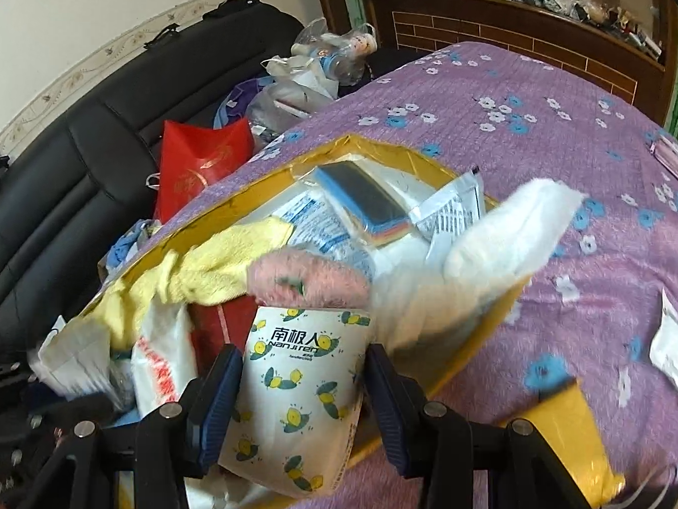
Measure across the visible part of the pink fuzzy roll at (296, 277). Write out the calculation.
Actual span: about 6.1 cm
Edge pixels: (247, 275), (367, 281)
Span in pixels = sqrt((367 - 247)^2 + (281 - 275)^2) = 120 px
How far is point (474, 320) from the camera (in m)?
0.132
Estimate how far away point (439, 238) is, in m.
0.169
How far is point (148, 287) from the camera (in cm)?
18.0
